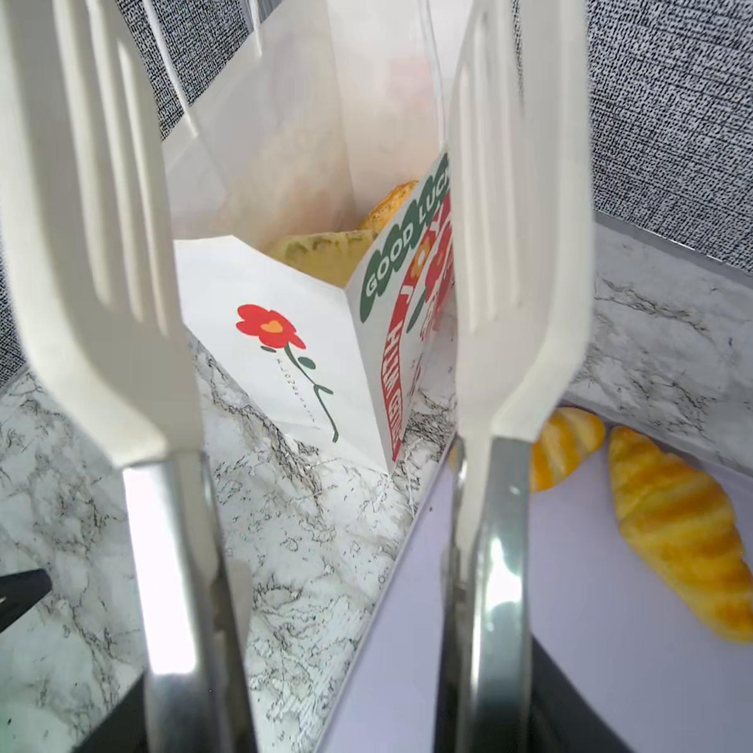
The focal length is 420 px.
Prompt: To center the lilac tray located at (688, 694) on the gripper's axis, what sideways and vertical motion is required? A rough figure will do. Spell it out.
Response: Right: twenty-four centimetres, down: twenty-four centimetres

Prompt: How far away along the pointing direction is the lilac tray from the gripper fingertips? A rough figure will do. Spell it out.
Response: Ten centimetres

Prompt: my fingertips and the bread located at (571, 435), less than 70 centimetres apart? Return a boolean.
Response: True

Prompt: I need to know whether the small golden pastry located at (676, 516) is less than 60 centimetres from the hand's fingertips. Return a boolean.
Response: True

